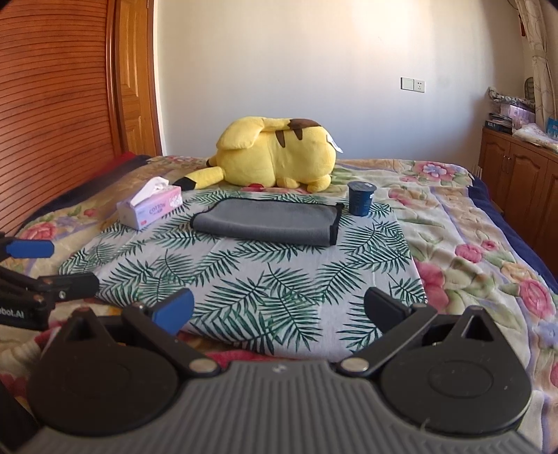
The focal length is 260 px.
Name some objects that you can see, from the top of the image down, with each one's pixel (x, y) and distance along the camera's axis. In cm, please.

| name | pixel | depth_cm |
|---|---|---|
| wooden door | [134, 37] | 126.9 |
| white wall socket | [419, 85] | 131.5 |
| wooden door | [495, 150] | 117.4 |
| yellow plush toy | [288, 153] | 74.5 |
| dark blue cup | [361, 193] | 53.9 |
| purple tissue box | [138, 217] | 50.4 |
| gray folded towel | [282, 221] | 51.4 |
| floral blanket | [296, 301] | 33.6 |

